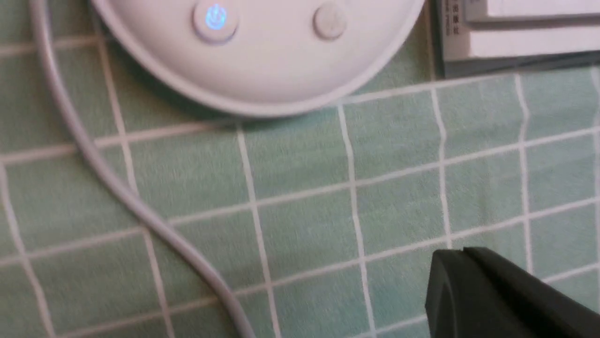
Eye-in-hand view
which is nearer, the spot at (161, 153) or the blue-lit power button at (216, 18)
the blue-lit power button at (216, 18)
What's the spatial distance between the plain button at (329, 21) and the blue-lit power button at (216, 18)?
43 mm
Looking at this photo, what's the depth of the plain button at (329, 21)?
164 mm
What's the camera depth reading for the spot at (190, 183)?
193 mm
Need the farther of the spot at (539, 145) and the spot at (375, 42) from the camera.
the spot at (539, 145)
